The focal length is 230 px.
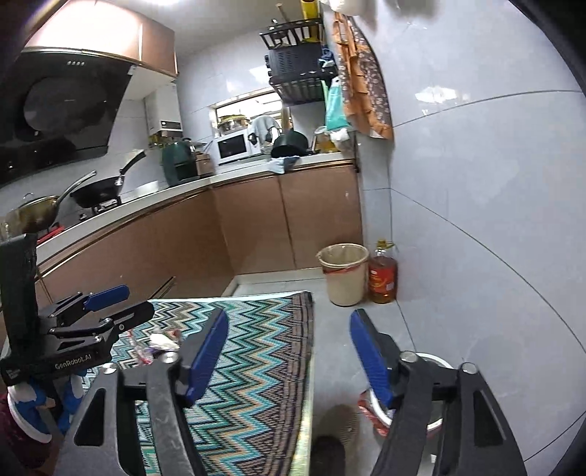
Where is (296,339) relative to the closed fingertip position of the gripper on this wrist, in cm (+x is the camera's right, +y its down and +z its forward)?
(1.2, 13.1, 29.0)

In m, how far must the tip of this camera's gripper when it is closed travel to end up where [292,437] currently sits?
0.244

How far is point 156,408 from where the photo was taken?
0.046m

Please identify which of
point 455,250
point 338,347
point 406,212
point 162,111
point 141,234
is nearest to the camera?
point 455,250

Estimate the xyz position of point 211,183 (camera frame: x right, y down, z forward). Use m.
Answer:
(-0.504, -0.460, 1.341)

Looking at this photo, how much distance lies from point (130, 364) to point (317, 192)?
1225 mm

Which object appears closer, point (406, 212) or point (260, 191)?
point (406, 212)

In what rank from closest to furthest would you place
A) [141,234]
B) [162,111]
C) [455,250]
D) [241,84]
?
[455,250]
[141,234]
[162,111]
[241,84]

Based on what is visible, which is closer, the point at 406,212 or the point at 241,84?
the point at 406,212

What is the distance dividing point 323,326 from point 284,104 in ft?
5.309

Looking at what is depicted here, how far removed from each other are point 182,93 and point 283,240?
1.756 metres

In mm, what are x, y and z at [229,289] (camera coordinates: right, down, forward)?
(-417, 243, 1510)

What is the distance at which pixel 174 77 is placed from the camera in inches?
42.45

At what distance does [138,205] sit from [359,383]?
1121 millimetres

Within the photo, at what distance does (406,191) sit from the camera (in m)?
0.815

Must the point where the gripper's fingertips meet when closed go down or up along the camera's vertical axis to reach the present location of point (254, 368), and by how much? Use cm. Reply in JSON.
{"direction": "down", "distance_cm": 17.1}

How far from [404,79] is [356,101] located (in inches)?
13.42

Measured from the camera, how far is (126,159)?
1.186m

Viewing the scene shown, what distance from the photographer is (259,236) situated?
1.464 m

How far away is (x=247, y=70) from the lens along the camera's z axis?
1472 millimetres

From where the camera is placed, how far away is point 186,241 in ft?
3.534

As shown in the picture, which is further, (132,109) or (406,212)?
(132,109)

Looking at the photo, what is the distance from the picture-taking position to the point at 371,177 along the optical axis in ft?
3.430

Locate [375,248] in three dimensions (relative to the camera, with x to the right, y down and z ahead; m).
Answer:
(0.480, -0.032, 1.192)

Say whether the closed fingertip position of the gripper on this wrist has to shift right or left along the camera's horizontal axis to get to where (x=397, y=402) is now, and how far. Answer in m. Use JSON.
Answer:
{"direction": "right", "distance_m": 0.034}

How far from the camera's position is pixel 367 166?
3.356ft

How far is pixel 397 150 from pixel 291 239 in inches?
33.60
